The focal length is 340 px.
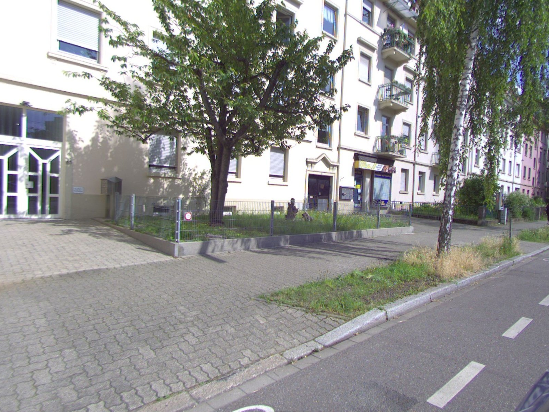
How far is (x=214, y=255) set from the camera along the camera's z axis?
7018 mm

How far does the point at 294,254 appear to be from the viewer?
7481mm

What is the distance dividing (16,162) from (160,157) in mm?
4301

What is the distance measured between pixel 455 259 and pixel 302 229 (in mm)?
3919

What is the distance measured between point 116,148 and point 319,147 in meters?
10.5

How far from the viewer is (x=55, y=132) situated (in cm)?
1060

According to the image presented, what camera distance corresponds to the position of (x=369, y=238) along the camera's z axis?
10.8m

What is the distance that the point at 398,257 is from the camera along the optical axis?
7207mm

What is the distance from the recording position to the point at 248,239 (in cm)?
797

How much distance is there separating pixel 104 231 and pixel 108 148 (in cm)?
384

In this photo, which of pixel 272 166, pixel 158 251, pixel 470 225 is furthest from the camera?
pixel 470 225

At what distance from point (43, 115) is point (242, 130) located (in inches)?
240

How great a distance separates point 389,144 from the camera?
21662 millimetres

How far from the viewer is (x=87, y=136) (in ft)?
36.1

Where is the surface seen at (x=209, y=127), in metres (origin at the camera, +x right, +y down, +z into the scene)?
(-1.93, -2.23, 10.14)

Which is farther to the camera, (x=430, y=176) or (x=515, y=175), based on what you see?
(x=515, y=175)

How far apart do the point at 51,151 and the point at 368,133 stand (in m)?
16.9

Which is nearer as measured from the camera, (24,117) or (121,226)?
(121,226)

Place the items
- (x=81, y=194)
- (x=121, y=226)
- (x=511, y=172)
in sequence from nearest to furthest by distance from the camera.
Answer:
(x=121, y=226) < (x=81, y=194) < (x=511, y=172)

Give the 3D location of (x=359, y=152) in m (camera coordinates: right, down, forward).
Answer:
(5.17, -3.09, 20.42)

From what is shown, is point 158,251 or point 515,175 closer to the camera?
point 158,251

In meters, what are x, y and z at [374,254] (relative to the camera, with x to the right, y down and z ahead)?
(2.43, 1.13, 8.21)

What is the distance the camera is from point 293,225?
979 centimetres
